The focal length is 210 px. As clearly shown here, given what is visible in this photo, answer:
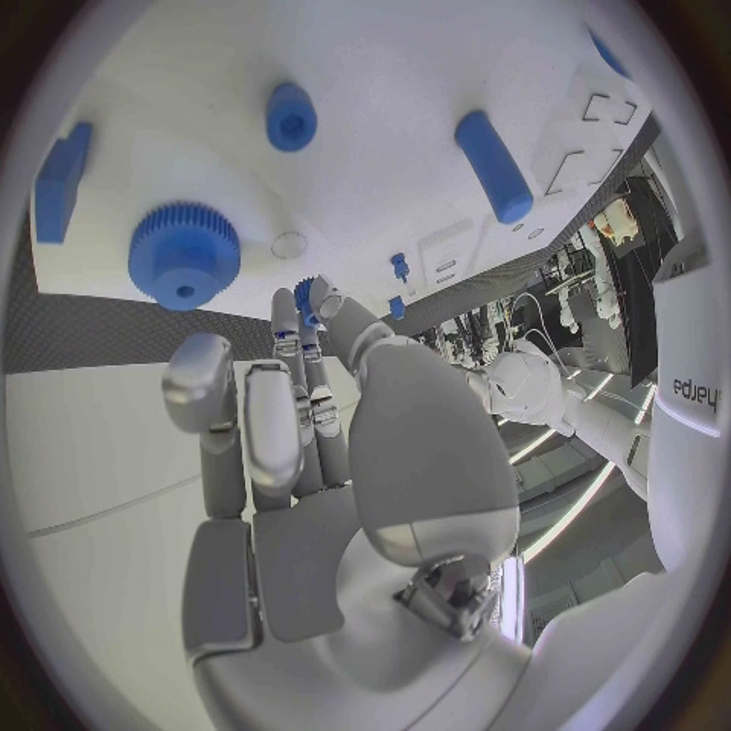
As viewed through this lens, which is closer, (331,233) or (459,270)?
(331,233)

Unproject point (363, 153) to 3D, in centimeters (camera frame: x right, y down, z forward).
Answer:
(0.2, -7.2, 6.9)

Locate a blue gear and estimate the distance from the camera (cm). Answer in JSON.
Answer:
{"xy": [183, 253], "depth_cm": 6.8}

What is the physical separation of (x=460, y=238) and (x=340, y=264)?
11.2 centimetres

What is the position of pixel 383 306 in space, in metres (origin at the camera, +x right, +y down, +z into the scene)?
(0.037, -0.071, 0.303)

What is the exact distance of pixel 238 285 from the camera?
13.4 cm

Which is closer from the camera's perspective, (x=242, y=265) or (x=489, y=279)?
(x=242, y=265)

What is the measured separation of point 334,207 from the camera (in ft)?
0.324

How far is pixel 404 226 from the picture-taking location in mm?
139

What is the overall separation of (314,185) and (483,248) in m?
0.209

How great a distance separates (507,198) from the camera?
53mm

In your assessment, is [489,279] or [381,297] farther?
[489,279]

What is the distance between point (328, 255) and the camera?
0.474 ft

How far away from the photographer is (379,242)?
15.2 centimetres

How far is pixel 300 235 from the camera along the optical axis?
0.115m

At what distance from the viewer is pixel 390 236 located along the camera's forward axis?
148 millimetres

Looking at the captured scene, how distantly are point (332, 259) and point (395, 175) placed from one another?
0.077m

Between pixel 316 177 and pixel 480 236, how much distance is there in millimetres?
175
